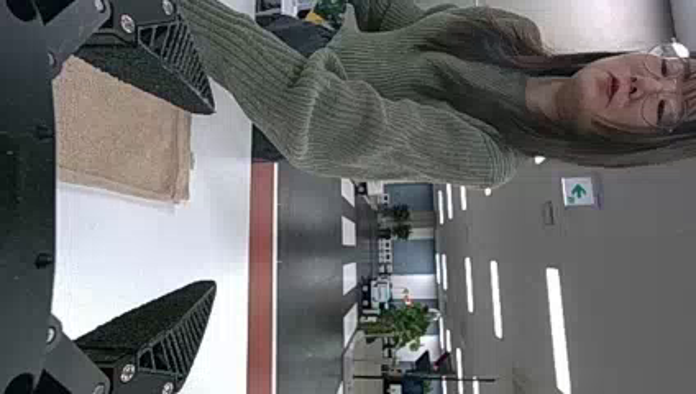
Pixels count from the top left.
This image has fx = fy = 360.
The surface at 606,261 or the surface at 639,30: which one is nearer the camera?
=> the surface at 639,30
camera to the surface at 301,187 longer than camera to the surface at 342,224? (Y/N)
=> N
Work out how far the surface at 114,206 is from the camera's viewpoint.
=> 0.34 metres
